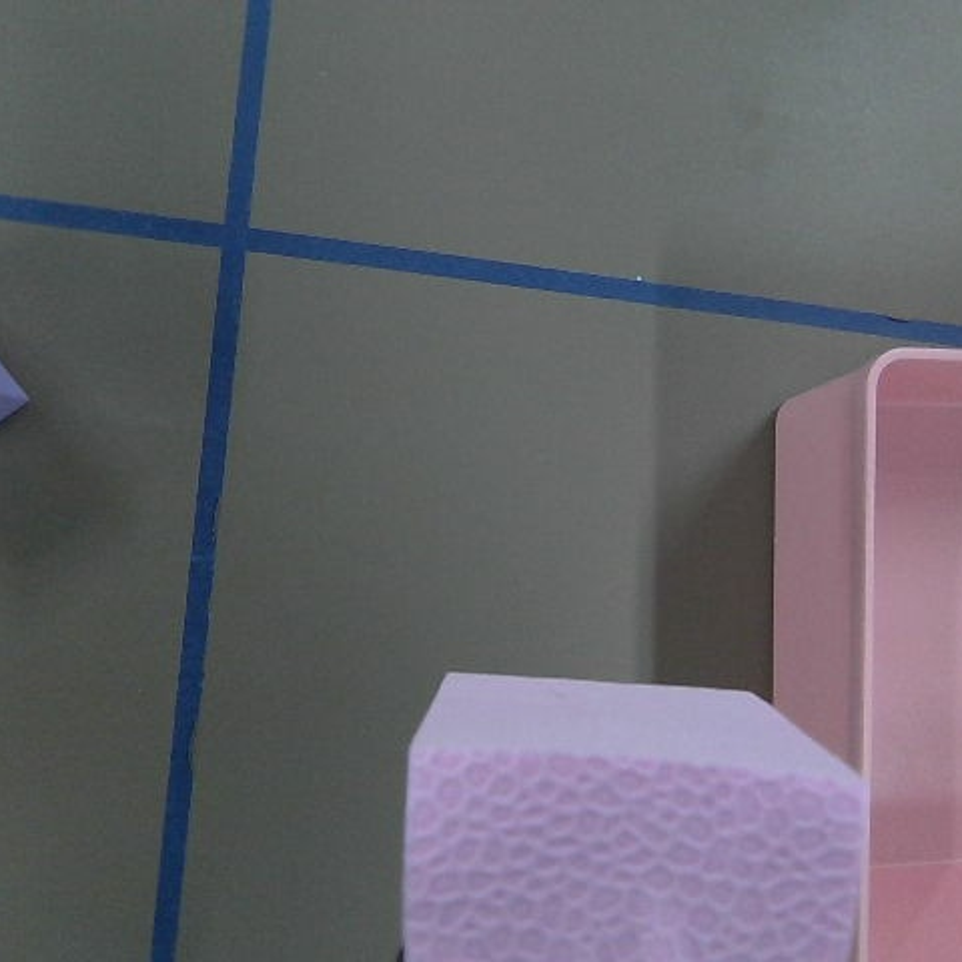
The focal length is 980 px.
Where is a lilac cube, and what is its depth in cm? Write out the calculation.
Location: (594, 820)
Opposite edges: (407, 817), (866, 817)
Size in pixels = 866 - 407 = 459 px
Actual size ~ 5.4 cm
Distance = focal length * actual size / size in pixels = 980 * 5.4 / 459 = 11.5 cm
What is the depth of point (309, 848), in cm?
41.8
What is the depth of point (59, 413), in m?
0.402
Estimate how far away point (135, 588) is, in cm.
40.6
